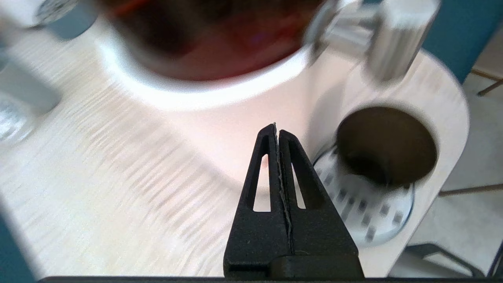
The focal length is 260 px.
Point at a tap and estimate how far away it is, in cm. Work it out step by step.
Pixel: (376, 32)
Edge pixels: (304, 41), (423, 41)
Apparent span = 423 - 304 = 119 px
Real span ≈ 6.3 cm
Depth = focal length × real span / apparent span = 260 × 6.3 / 119 = 13.8 cm
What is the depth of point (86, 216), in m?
0.418
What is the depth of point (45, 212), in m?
0.438
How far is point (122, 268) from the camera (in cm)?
36.8
